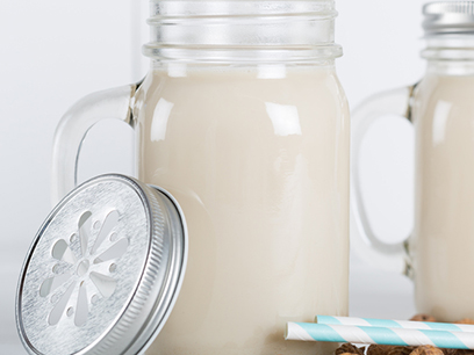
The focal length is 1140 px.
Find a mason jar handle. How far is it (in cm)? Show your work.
Position in the image: (358, 214)
Endpoints: (374, 265), (379, 93)
Apparent size = √((379 - 374)² + (265 - 93)²) = 172 px
Real size ≈ 7.6 cm
Distance from the camera = focal length × real size / apparent size = 1140 × 7.6 / 172 = 50.4 cm
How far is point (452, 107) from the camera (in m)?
0.47
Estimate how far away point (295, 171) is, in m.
0.41
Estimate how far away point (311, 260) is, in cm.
41.9
